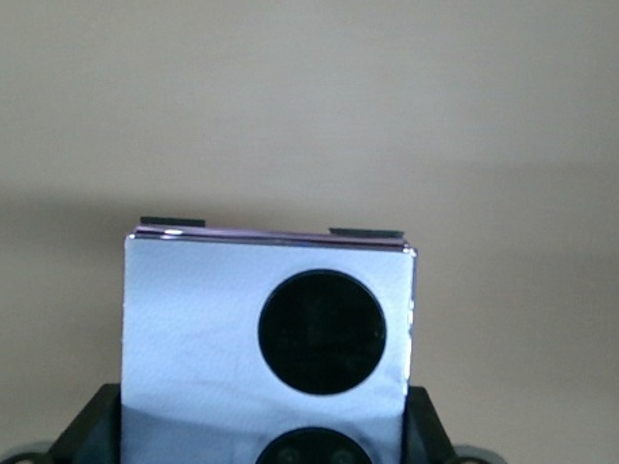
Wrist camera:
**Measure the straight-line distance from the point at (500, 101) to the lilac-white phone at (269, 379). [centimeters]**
26.9 cm

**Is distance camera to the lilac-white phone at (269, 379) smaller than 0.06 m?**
no

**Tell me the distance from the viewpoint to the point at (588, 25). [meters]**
0.332 m

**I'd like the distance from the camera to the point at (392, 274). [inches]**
5.0 in

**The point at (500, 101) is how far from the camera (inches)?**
13.1 in

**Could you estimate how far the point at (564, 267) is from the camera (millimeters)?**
353 mm

